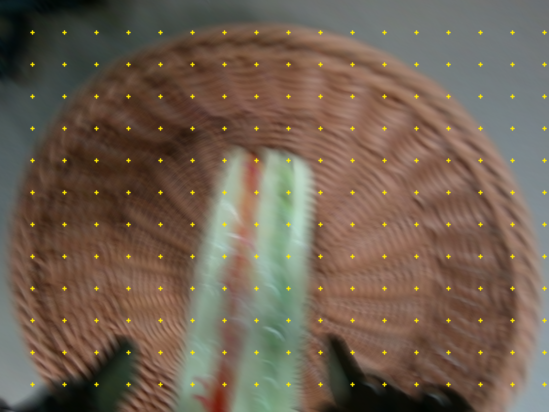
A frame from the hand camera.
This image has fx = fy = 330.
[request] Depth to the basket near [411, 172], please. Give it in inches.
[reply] approximately 7.5 inches
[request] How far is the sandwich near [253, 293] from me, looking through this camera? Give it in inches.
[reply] approximately 6.3 inches
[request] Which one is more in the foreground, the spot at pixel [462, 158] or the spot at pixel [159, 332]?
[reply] the spot at pixel [462, 158]
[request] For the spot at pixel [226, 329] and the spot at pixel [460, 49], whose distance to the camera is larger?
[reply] the spot at pixel [460, 49]
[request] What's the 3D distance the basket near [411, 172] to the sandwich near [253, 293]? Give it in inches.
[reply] approximately 4.4 inches
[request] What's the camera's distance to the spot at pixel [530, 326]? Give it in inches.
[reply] approximately 7.0 inches
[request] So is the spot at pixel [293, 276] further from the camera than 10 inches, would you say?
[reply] no
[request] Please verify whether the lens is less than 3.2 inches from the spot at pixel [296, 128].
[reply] no
